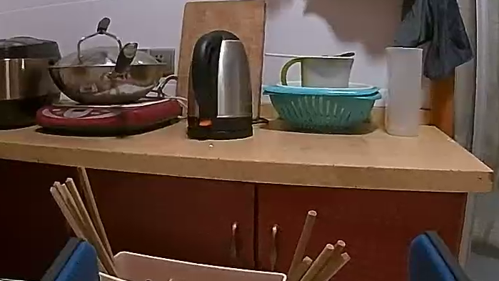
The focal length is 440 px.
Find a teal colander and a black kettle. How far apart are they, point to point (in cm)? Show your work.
Teal colander: at (324, 105), depth: about 100.8 cm
Black kettle: at (222, 87), depth: about 93.1 cm
Offset in the image plane: about 23.4 cm
Depth offset = 100.8 - 93.1 = 7.7 cm
Total distance = sqrt(offset in the image plane^2 + depth offset^2) = sqrt(23.4^2 + 7.7^2) = 24.6 cm
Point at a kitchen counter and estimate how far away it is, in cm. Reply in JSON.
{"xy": [249, 155], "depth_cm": 80.5}
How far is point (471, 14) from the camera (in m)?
1.254
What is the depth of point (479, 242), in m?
1.476
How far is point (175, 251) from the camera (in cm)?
82.4
